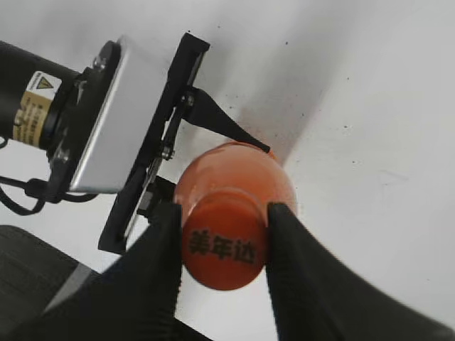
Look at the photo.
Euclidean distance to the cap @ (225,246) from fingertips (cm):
0.9
